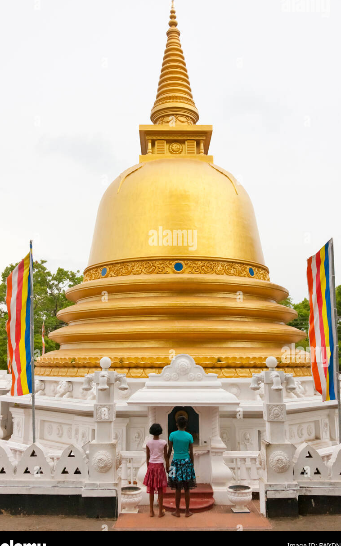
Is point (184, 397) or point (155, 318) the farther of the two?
point (155, 318)

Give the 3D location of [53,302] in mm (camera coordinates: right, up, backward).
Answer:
(-9213, -2307, -37812)

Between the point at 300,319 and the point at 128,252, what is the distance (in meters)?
34.4

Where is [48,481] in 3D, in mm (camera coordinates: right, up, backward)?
(-2012, -3452, -8037)

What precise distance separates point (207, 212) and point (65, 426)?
303 inches

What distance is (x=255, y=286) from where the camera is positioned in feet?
48.7

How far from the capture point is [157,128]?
1784 centimetres

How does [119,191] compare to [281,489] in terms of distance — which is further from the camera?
[119,191]

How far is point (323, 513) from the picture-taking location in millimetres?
7903

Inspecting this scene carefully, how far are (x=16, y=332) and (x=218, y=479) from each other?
507cm

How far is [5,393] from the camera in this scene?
1604 cm

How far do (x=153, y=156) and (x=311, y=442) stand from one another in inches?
434

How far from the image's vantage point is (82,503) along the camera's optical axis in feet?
26.0

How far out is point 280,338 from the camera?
14.3m

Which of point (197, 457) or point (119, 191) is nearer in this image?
point (197, 457)

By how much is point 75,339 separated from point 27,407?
2.30 metres

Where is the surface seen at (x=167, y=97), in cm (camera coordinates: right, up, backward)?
(-12, 722, -1951)

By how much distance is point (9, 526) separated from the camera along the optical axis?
298 inches

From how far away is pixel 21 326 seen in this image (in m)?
10.3

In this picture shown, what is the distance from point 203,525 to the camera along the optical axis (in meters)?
7.57

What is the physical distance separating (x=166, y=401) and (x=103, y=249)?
7.90m
